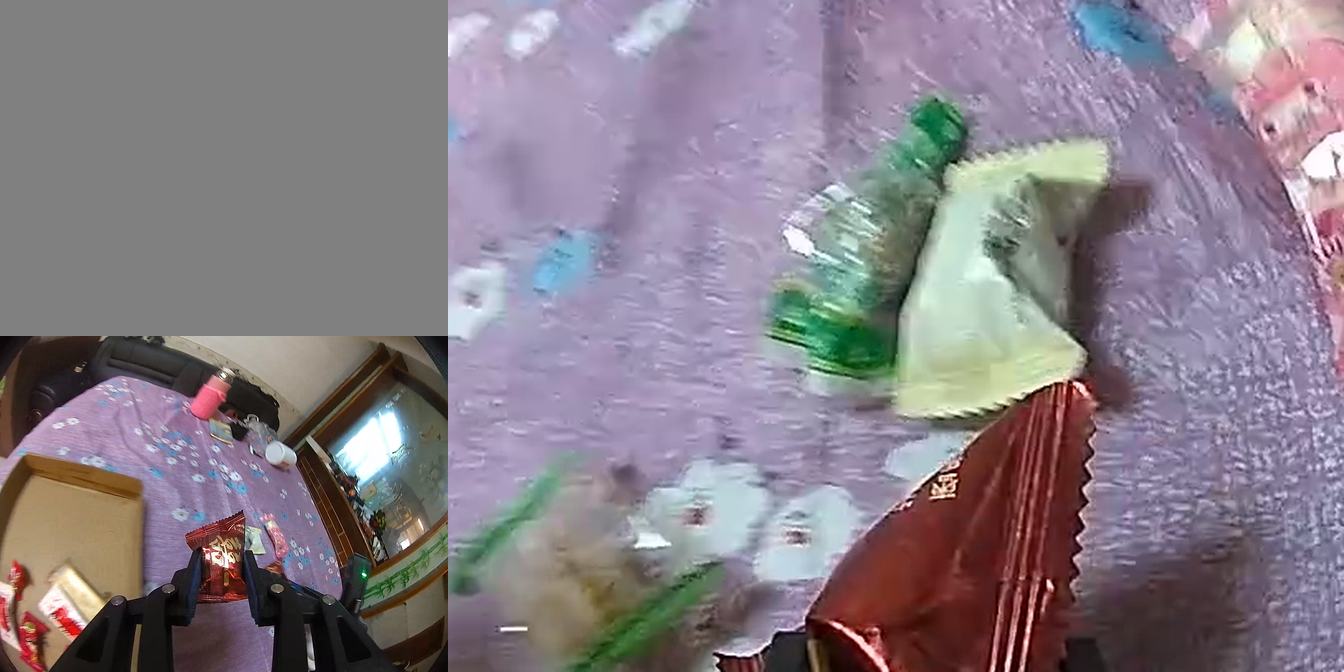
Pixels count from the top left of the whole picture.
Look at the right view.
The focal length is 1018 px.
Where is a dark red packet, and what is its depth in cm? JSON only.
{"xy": [956, 582], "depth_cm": 11.3}
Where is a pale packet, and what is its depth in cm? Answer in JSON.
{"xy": [997, 284], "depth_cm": 16.9}
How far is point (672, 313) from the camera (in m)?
0.213
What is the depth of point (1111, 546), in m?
0.152
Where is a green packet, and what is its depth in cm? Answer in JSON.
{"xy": [873, 251], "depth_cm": 18.4}
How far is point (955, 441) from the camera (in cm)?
17.3
